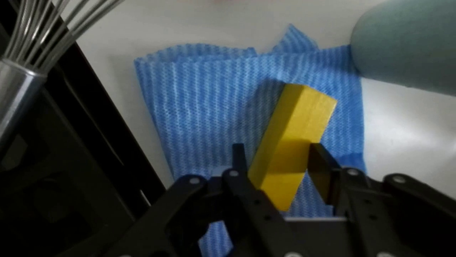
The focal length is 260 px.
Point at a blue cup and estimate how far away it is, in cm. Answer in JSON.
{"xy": [409, 46], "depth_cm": 13.9}
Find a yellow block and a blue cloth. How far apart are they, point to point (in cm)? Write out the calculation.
Yellow block: pixel (292, 142), depth: about 16.6 cm
Blue cloth: pixel (199, 114), depth: about 16.8 cm
Offset across the image: about 6.2 cm
Depth offset = 16.8 - 16.6 = 0.2 cm
Total distance = sqrt(offset across the image^2 + depth offset^2) = sqrt(6.2^2 + 0.2^2) = 6.2 cm
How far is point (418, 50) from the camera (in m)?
0.13
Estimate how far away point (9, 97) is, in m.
0.12
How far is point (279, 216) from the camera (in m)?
0.09
